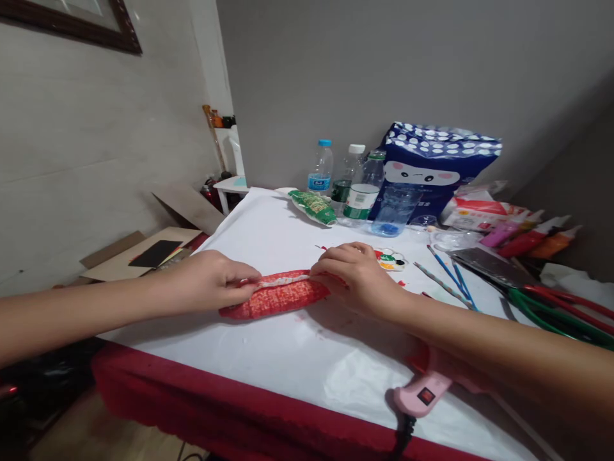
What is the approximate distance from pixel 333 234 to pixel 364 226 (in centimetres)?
9.6

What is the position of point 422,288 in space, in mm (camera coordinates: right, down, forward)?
(196, 132, 356)

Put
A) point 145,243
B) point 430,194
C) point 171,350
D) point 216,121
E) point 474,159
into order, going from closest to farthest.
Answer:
point 171,350 < point 474,159 < point 430,194 < point 145,243 < point 216,121

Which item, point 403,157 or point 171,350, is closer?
point 171,350

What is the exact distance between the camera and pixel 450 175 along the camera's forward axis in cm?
44.3

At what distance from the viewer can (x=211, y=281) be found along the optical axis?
179 millimetres

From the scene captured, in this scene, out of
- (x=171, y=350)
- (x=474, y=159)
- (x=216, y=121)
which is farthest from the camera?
(x=216, y=121)

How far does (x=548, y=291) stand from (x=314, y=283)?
1.258ft

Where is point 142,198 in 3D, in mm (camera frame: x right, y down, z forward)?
(-1228, -316, 1407)

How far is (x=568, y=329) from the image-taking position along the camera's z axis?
0.290 m

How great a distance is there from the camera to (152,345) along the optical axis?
23.9cm

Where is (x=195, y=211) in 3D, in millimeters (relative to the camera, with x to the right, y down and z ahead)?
(-1000, -229, 1720)

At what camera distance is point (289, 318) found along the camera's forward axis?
28.1cm

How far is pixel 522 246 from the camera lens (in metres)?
0.441

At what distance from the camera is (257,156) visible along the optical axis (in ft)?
2.083

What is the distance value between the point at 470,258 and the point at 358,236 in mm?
230

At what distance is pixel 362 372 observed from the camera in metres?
0.229

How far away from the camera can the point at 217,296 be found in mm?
186

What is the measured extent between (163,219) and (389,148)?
170.8cm

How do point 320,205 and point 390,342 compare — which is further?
point 320,205

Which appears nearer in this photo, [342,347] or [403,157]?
[342,347]

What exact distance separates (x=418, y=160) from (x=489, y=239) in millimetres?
302

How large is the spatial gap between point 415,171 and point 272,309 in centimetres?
45.6
